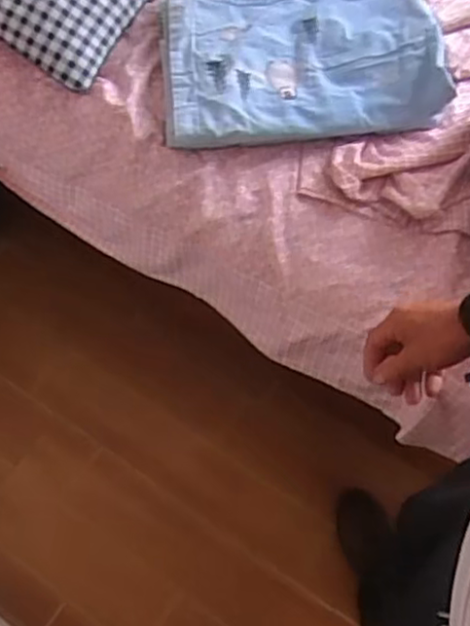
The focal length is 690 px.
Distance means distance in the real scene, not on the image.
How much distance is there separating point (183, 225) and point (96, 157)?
15.2 centimetres

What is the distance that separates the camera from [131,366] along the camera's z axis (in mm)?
1337

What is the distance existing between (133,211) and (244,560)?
2.205ft

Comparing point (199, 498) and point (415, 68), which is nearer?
point (415, 68)

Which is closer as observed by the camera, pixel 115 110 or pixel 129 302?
pixel 115 110

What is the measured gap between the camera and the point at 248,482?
4.212 feet

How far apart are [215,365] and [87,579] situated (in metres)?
0.459

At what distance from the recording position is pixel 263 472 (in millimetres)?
1291

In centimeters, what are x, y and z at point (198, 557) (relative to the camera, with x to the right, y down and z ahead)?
(-6.6, 43.6, 122.9)

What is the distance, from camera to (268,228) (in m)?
0.874

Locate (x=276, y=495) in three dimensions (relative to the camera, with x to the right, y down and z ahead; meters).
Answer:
(0.074, 0.334, 1.279)

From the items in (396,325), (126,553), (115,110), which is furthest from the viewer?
(126,553)

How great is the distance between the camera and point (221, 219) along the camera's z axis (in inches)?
34.89

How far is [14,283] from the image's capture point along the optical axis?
4.265 ft

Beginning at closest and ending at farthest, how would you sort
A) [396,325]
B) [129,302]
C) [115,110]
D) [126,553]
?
1. [396,325]
2. [115,110]
3. [126,553]
4. [129,302]

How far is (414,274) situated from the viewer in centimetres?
86.5

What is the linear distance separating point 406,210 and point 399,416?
259 millimetres

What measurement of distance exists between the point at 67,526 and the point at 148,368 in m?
0.329

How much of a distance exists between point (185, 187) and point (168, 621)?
758 mm

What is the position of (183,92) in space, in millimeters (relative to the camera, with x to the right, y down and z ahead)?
(-69, -288, 900)

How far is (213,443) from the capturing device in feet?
4.280

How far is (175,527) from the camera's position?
1.240m

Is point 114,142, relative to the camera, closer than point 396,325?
No
